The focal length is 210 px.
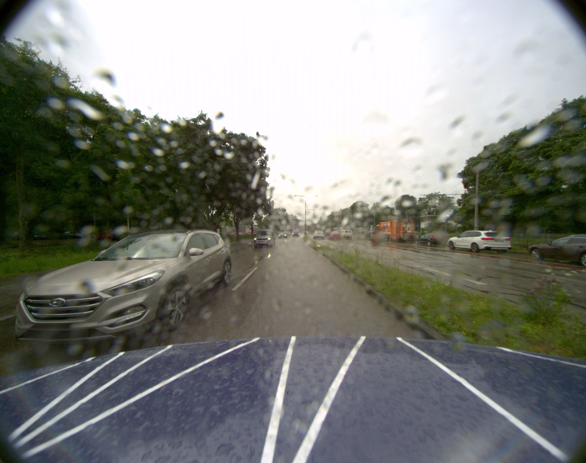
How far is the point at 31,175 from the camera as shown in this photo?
14.1 meters

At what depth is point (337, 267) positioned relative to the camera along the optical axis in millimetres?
8381

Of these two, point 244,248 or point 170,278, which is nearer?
point 170,278

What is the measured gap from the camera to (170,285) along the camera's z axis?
3.29 m

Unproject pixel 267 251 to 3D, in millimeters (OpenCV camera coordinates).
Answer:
(-2167, 1462, 16927)

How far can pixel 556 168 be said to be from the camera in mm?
22859

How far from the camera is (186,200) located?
1760 cm

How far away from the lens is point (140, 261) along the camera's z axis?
478 centimetres

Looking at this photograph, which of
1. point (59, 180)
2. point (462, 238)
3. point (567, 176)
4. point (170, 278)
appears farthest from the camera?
point (567, 176)

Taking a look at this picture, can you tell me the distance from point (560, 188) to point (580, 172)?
2.67 m

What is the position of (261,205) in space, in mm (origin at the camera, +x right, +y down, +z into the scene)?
(-5459, -4670, 33980)

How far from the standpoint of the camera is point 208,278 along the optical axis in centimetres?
471

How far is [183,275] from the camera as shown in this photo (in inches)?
145

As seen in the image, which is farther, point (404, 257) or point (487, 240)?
point (487, 240)

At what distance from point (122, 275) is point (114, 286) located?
1.45 ft

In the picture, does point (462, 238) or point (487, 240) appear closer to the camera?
point (487, 240)

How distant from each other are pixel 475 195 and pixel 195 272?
42.5m

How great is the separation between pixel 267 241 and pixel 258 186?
6.69 meters

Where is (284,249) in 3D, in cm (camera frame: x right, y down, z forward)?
(-90, 137, 1861)

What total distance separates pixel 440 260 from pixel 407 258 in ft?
5.13

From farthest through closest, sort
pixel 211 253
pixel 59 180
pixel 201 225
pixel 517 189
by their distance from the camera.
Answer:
pixel 201 225, pixel 517 189, pixel 59 180, pixel 211 253

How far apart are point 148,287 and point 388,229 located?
34513 mm

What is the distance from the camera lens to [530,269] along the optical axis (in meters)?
9.26
